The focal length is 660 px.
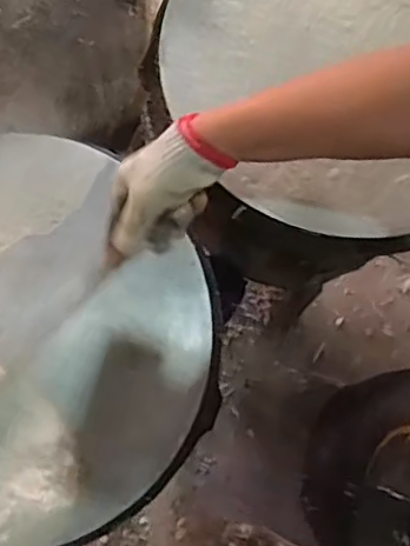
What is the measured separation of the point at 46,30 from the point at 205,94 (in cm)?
23.3

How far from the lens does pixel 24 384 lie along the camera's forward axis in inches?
23.84

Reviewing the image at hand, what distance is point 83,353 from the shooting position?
2.043 ft

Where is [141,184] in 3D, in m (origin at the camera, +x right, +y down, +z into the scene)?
(-0.054, -0.076, 0.550)

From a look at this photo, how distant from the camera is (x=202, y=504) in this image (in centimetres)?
141.8

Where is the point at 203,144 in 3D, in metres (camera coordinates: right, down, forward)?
(-0.002, -0.105, 0.529)

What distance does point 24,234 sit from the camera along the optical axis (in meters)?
0.64

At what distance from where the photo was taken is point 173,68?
67.5 cm

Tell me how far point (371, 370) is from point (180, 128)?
1.02m

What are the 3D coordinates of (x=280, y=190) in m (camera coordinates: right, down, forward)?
(0.074, -0.084, 0.667)

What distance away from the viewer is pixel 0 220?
25.05 inches

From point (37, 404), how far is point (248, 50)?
0.42 m

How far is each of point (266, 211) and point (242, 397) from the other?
0.83 m

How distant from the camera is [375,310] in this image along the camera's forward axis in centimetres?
155.4

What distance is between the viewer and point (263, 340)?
1.45 metres

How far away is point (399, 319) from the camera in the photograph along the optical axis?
1548mm

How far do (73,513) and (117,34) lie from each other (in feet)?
2.03
